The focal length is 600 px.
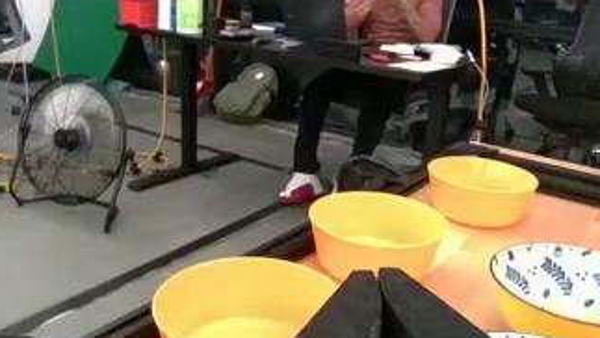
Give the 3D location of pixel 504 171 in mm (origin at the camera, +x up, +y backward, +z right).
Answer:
(-4, -698, 240)

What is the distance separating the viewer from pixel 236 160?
12.292ft

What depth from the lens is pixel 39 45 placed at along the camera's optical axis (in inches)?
163.28

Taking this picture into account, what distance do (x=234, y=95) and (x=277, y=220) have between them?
1.800 meters

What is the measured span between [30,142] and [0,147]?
0.841 m

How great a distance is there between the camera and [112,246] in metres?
2.618

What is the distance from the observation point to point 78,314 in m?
2.088

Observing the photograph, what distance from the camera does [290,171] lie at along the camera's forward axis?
11.946ft

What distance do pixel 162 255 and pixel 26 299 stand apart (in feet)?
1.844

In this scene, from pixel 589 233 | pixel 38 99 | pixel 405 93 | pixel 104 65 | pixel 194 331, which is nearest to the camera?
pixel 194 331

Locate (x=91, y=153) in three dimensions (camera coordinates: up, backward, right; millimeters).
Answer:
(71, -2818, -958)

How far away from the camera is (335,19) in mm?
2357

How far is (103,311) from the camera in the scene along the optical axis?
2.122 m

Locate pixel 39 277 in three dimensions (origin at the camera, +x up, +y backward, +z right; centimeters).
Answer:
(-41.8, -232.5, -99.5)

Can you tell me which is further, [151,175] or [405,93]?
[151,175]

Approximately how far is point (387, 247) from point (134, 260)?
216.4cm

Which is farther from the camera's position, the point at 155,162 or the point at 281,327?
the point at 155,162

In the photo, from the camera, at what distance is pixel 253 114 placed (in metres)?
4.514

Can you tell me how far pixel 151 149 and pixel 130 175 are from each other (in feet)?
1.200

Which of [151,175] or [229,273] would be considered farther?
[151,175]

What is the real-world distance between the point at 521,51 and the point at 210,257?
2.123m

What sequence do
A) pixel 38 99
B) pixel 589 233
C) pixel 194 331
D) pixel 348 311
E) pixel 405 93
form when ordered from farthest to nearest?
pixel 38 99, pixel 405 93, pixel 589 233, pixel 194 331, pixel 348 311

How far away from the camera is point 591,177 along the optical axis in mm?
800
